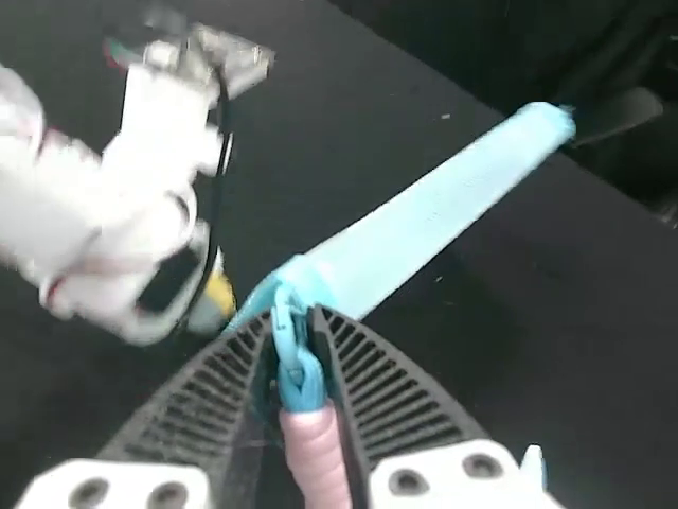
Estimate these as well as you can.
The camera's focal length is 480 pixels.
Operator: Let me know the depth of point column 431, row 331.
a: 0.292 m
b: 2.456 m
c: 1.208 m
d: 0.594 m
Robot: a
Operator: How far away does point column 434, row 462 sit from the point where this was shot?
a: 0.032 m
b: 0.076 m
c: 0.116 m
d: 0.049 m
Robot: b
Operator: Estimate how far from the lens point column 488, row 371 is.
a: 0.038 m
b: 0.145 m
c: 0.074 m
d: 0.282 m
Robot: d
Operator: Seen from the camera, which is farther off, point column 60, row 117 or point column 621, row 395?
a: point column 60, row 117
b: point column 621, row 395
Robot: a
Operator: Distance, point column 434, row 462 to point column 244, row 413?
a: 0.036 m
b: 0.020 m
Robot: a
